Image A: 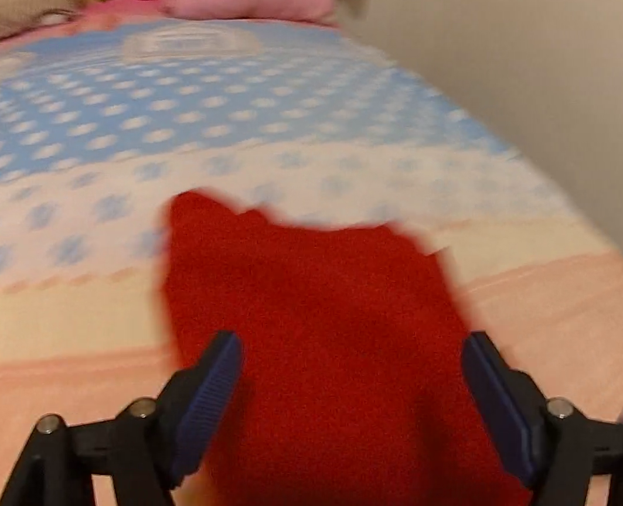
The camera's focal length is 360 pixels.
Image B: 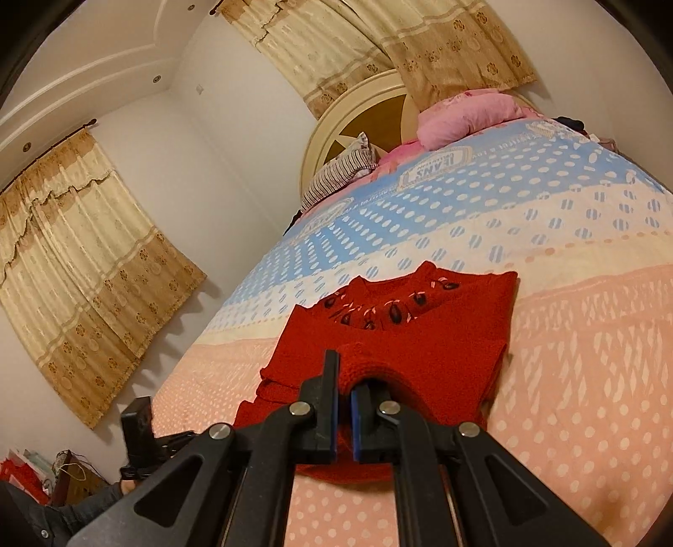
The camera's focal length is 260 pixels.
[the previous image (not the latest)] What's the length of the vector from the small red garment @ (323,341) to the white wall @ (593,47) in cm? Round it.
130 centimetres
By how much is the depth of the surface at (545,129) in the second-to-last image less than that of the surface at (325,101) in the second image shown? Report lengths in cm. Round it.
38 centimetres
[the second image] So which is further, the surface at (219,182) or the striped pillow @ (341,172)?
The surface at (219,182)
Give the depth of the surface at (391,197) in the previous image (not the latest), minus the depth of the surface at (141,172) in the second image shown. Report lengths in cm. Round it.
-115 centimetres
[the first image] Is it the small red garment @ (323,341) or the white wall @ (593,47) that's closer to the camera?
The small red garment
